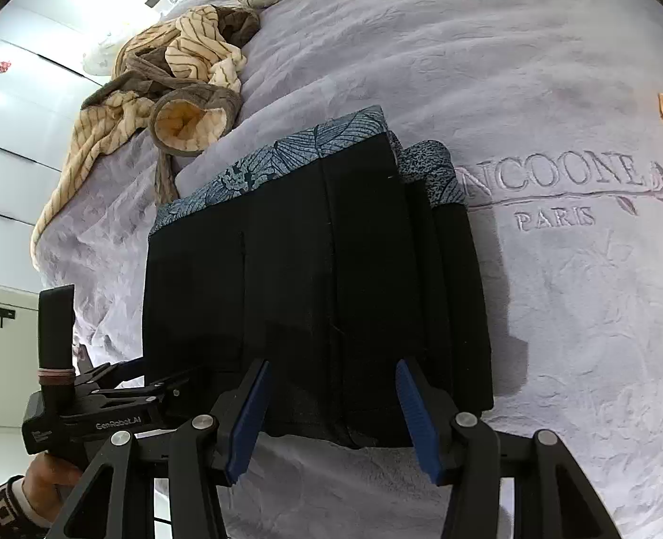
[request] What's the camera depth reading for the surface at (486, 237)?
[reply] I'd estimate 6.4in.
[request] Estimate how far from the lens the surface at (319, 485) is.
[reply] It's roughly 6.7in from the lens.
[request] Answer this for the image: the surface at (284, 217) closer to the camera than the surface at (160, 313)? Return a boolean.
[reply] True
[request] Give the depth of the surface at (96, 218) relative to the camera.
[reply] Close to 15.1in.
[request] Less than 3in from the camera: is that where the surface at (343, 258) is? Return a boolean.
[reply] False
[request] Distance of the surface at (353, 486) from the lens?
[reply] 6.2in, roughly.
